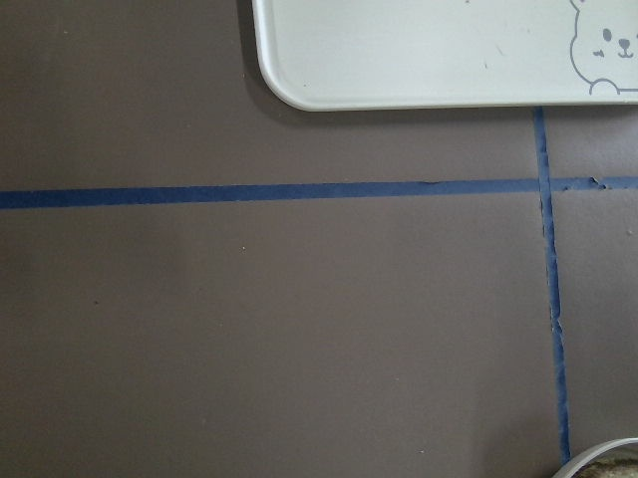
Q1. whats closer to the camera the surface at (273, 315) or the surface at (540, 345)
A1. The surface at (273, 315).

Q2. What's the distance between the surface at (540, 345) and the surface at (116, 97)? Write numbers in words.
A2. Thirty-four centimetres.

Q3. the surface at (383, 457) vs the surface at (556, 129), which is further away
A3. The surface at (556, 129).

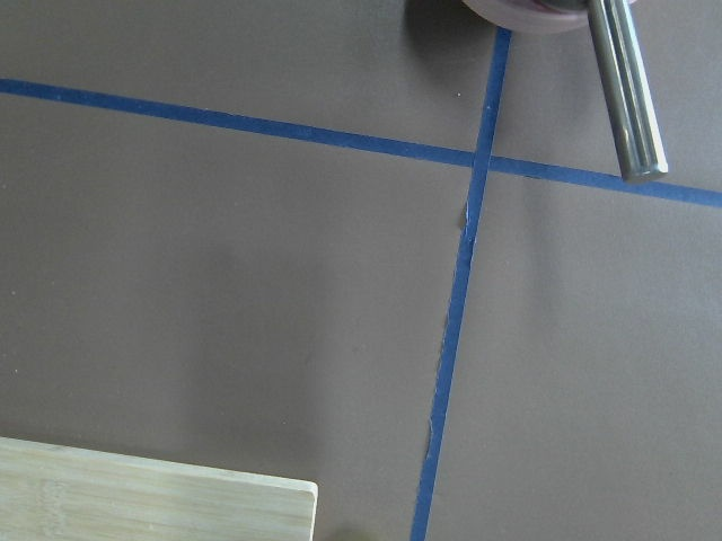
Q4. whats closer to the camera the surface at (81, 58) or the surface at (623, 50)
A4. The surface at (623, 50).

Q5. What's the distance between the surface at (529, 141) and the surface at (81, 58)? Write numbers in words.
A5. Thirty-one centimetres.

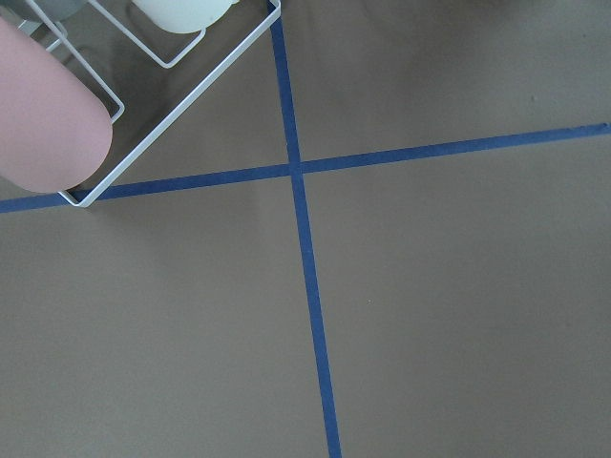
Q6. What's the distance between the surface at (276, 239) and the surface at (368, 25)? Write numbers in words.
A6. Nineteen centimetres.

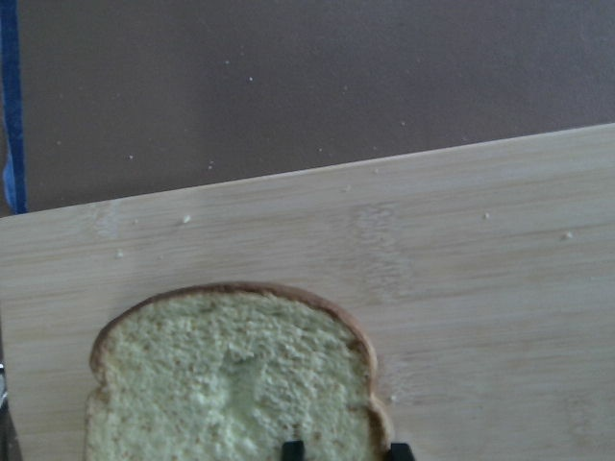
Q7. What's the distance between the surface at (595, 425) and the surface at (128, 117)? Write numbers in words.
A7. Twenty-three centimetres.

